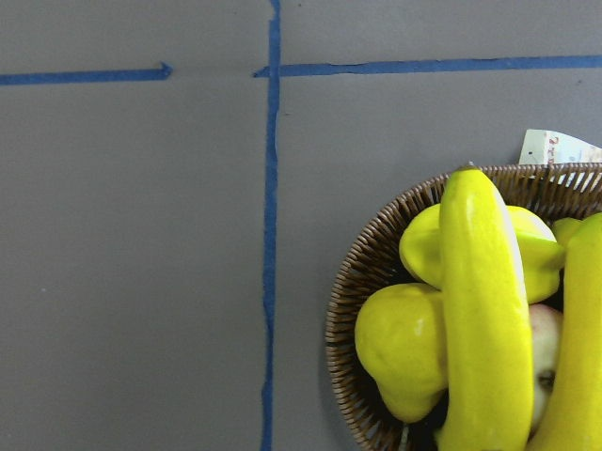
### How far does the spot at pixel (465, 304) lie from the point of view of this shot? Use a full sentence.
The z-distance from the camera to the spot at pixel (465, 304) is 221 millimetres.

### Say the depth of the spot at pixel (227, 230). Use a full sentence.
Seen from the camera, the spot at pixel (227, 230) lies at a depth of 348 millimetres.

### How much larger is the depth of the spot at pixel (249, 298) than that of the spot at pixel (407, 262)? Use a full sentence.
Depth-wise, the spot at pixel (249, 298) exceeds the spot at pixel (407, 262) by 57 millimetres.

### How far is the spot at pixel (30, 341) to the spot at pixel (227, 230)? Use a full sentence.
A string stretched from the spot at pixel (30, 341) to the spot at pixel (227, 230) would measure 181 millimetres.

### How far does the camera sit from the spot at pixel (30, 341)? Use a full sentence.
From the lens, the spot at pixel (30, 341) is about 348 millimetres away.

